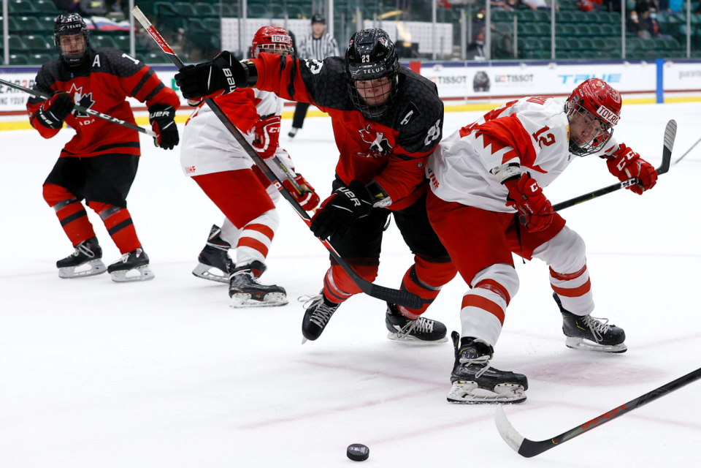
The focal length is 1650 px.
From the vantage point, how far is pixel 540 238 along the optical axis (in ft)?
15.9

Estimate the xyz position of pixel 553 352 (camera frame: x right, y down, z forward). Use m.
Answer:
(0.64, 0.37, 5.16)

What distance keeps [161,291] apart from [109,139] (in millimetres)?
1022

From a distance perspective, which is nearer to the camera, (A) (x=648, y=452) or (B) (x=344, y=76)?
(A) (x=648, y=452)

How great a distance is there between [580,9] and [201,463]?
28.5m

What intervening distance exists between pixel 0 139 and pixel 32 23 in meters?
3.79

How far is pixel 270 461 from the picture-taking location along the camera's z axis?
135 inches

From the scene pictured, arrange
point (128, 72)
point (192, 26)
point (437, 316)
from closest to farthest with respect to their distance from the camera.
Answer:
point (437, 316) < point (128, 72) < point (192, 26)

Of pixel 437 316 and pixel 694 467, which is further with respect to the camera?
pixel 437 316

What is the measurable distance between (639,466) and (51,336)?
2803mm

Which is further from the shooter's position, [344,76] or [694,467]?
[344,76]

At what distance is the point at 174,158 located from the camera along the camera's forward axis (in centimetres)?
1548

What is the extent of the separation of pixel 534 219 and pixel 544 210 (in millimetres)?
56

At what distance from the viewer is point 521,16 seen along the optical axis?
2911 centimetres

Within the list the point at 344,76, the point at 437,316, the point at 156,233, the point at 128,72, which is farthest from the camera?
the point at 156,233

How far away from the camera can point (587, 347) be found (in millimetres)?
5211

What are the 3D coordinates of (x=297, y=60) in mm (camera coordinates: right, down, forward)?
(-154, -503, 4789)

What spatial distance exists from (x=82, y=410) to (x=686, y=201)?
7.38 metres

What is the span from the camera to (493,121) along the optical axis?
15.0 ft

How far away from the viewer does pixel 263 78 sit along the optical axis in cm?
472

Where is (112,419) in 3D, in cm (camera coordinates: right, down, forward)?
(-57, 45, 397)

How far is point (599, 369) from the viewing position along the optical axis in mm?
4738

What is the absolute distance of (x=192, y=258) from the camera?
8.35m
